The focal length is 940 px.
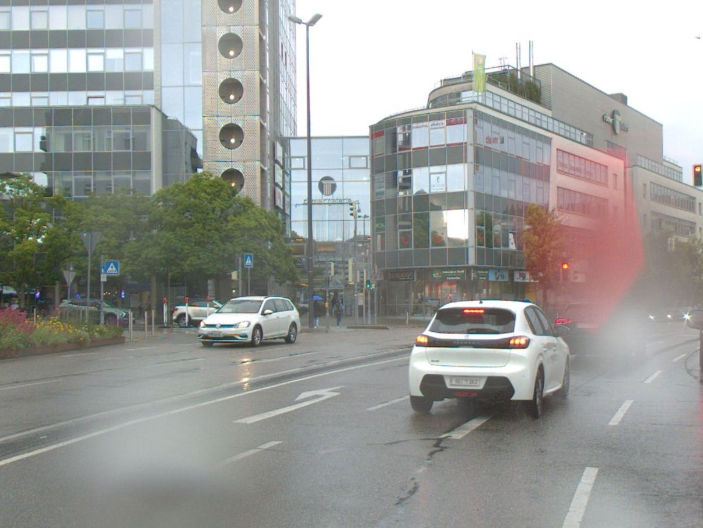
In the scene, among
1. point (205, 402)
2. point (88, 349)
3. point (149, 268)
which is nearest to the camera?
point (205, 402)

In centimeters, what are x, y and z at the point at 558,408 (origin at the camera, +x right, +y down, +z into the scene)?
(280, 187, 1269)

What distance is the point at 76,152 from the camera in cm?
7755

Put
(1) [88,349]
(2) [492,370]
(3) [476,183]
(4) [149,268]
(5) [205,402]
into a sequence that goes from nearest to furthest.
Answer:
(2) [492,370]
(5) [205,402]
(1) [88,349]
(4) [149,268]
(3) [476,183]

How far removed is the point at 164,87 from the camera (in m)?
79.8

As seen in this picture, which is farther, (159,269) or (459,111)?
(459,111)

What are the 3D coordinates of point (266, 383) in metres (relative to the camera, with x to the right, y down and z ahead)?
(-1.47, 1.98, 16.36)

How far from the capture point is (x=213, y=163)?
77.0 m

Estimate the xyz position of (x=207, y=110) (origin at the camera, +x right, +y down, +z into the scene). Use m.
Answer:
(-11.71, -11.83, 77.09)

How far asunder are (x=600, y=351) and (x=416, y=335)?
10.8 m

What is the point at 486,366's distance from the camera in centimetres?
1150

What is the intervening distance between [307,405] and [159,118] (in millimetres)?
68690

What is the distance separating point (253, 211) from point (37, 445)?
60053 millimetres

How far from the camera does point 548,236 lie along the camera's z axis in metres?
78.3

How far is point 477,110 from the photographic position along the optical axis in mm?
77082

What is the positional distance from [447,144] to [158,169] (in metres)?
23.8

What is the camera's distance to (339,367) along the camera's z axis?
19.8 m

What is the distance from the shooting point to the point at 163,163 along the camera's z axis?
262 feet

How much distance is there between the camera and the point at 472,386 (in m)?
11.5

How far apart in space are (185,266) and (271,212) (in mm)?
9674

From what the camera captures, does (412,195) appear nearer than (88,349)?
No

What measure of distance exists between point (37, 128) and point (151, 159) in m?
9.78

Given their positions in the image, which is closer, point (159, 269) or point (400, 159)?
point (159, 269)
